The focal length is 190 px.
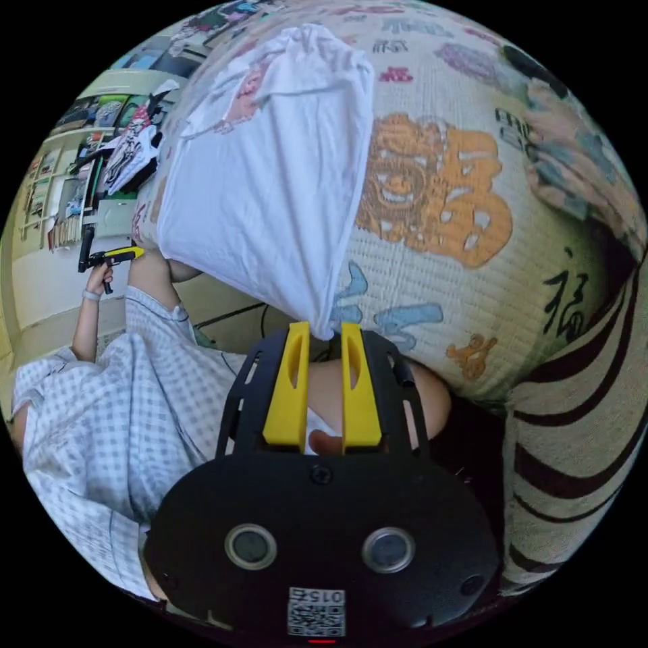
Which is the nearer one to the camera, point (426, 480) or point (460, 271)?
point (426, 480)

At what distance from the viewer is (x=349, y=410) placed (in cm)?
6.8

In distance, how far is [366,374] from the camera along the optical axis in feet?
0.268

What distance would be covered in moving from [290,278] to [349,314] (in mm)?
84

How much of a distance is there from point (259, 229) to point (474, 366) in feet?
0.990

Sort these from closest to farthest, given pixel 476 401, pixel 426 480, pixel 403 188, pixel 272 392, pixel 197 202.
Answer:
pixel 426 480 → pixel 272 392 → pixel 403 188 → pixel 476 401 → pixel 197 202

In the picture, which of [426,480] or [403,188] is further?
[403,188]

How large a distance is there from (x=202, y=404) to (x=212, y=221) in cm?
28.9

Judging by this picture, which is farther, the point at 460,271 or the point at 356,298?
the point at 356,298

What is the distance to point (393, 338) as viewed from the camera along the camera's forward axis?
0.619 ft

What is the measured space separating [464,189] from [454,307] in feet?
0.370

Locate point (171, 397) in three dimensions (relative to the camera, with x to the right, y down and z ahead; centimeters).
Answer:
(-21.6, 9.7, 20.7)

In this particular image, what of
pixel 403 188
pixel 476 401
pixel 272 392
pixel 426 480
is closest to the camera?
pixel 426 480

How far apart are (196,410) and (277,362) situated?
0.668 feet

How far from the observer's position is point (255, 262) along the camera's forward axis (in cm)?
24.7

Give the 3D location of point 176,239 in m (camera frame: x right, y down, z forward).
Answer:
(-0.342, -0.205, 0.331)

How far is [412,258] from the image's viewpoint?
158 millimetres

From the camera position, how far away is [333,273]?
0.196 metres

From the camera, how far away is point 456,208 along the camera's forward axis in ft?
0.413

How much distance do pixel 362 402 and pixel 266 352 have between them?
0.052 meters

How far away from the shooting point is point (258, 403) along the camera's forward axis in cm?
6.9

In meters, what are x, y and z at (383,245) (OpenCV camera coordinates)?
(0.056, -0.080, 0.166)

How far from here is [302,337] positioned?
104 mm
